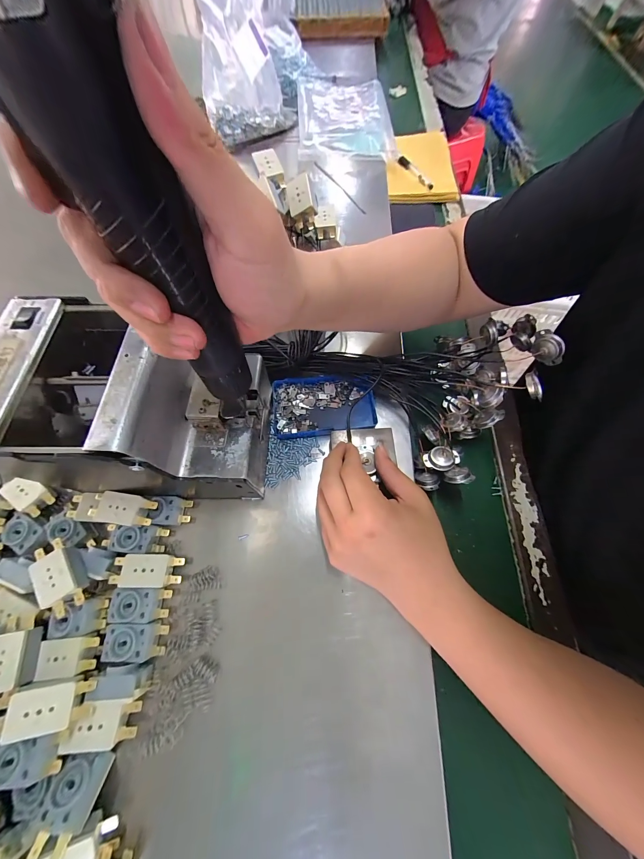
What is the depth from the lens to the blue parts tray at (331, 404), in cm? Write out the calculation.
Edge pixels: (271, 411), (374, 401)
Real span across the view ≈ 11.8 cm
Apparent span = √((374 - 271)² + (411 - 401)²) = 103 px
Focal length ≈ 280 px
Depth = focal length × real span / apparent span = 280 × 11.8 / 103 = 32.1 cm
